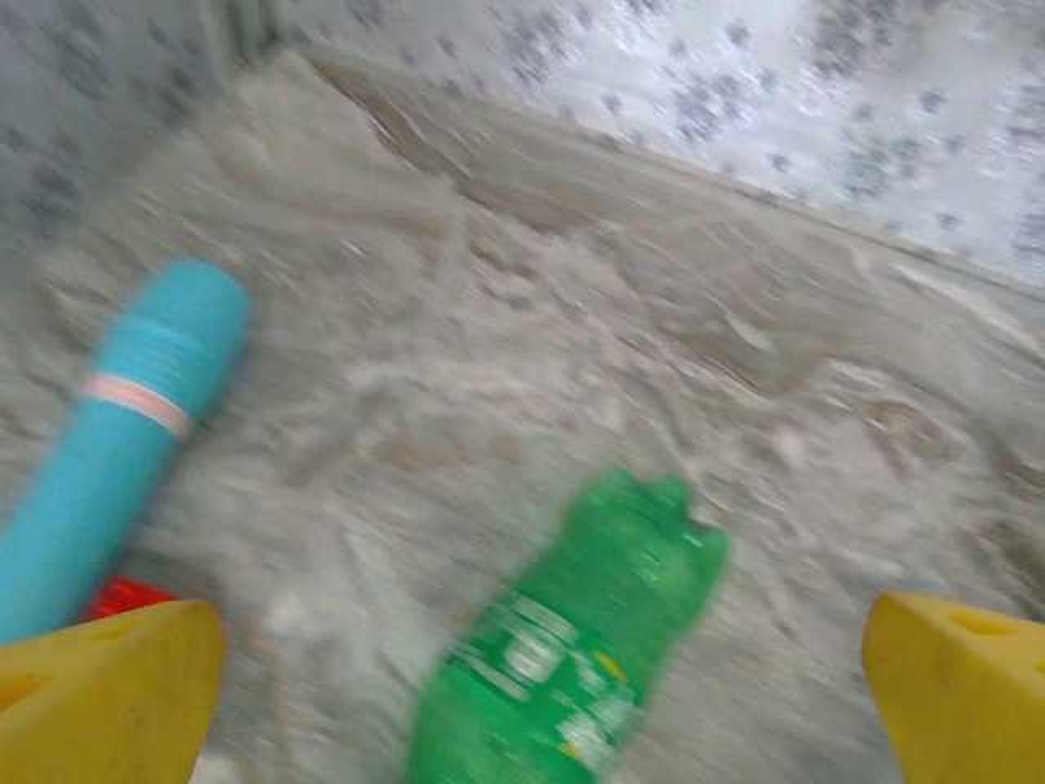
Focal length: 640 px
To place the long turquoise pen-like tube at the green label, the robot would have to move it horizontally to the right in the image.
Along the image's vertical axis, the green label is displaced from the long turquoise pen-like tube in this direction: down.
